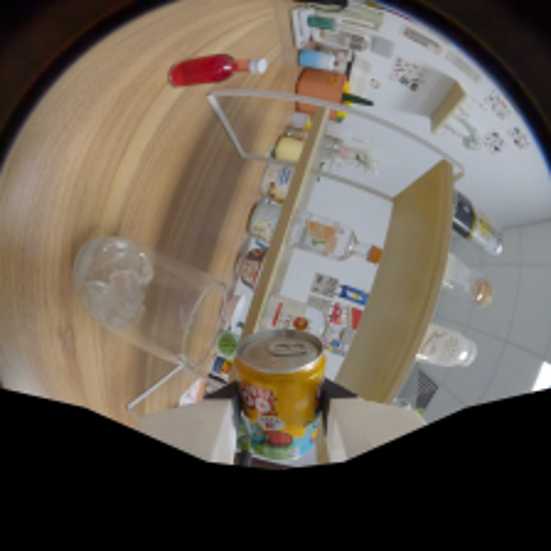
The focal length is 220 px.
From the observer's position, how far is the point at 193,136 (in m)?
0.22

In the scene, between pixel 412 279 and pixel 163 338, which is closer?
pixel 163 338

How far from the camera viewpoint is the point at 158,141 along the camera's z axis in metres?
0.17

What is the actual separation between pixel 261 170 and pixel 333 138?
0.27 meters

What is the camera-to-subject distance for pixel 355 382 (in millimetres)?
285

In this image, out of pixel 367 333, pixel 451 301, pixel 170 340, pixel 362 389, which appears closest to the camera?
pixel 170 340

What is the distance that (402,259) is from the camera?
0.27m

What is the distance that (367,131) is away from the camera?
1004 mm

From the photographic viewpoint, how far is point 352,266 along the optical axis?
77.23 inches

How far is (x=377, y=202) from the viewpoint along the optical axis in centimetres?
190.5

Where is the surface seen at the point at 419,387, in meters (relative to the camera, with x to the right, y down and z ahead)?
(1.543, 1.187, 1.681)

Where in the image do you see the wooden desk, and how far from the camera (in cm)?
(111, 161), 12.4 cm

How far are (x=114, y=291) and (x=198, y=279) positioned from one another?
5.8 centimetres

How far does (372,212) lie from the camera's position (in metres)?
1.92

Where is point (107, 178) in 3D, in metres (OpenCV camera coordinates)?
(-0.149, -0.087, 0.128)

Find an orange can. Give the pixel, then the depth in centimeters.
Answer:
[281,392], 9.1 centimeters

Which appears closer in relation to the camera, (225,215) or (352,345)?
(352,345)

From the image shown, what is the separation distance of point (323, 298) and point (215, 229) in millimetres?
1719

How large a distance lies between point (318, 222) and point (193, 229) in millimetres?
217
